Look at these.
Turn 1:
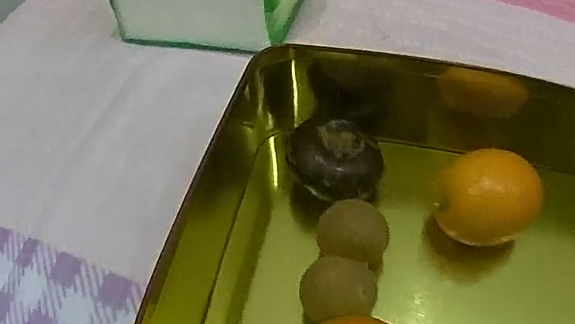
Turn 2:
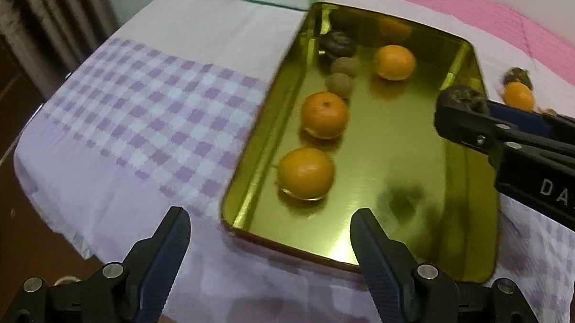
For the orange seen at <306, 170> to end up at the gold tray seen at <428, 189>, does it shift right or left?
right
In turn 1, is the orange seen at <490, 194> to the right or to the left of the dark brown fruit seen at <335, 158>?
right
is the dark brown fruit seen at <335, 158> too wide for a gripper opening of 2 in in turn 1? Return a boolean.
False
